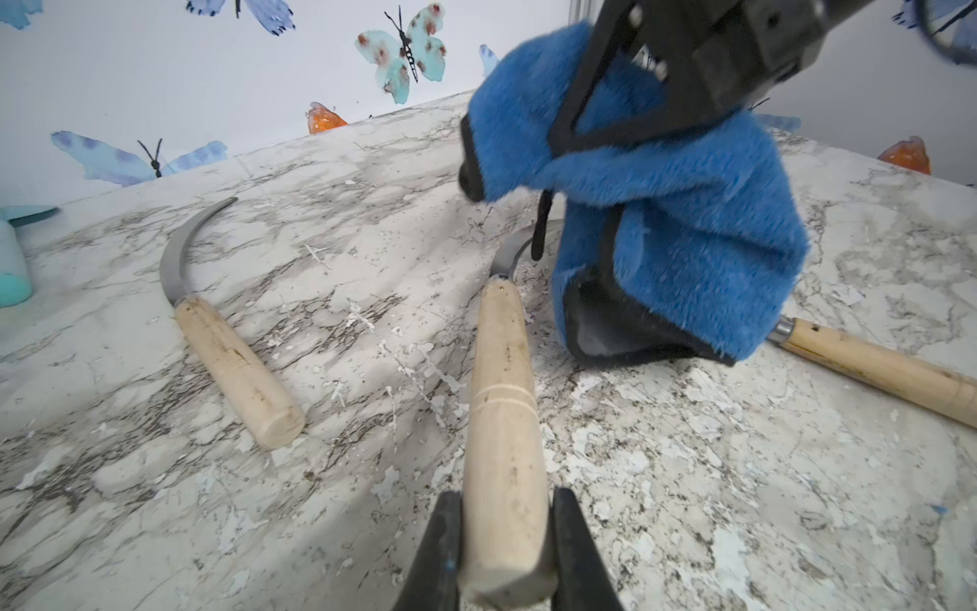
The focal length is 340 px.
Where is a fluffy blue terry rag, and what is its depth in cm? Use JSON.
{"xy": [710, 240], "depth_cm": 15.2}
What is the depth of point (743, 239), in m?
0.148
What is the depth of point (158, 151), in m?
0.391
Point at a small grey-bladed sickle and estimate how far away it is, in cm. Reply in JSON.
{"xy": [171, 264], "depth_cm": 27.3}
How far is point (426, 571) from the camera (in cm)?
6.4
